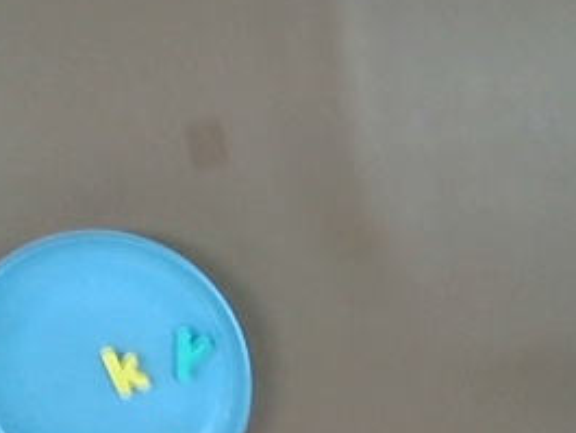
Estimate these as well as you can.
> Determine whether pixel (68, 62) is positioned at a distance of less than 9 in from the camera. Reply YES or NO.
NO.
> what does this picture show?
it shows two small letter-shaped pieces, one yellow and one teal, on a blue plate on a plain brownish surface.
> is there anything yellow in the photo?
yes, there's a yellow letter-shaped piece.
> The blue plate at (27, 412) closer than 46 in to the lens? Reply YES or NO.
YES.
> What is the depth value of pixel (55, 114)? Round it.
Approximately 21 in.
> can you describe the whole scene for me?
a round blue plate sits in the bottom left corner, partly cut off by the edge of the photo, with a yellow letter k and a teal letter-shaped piece on it. the rest is a plain brownish-grey surface with a faint, slightly darker square mark on it.
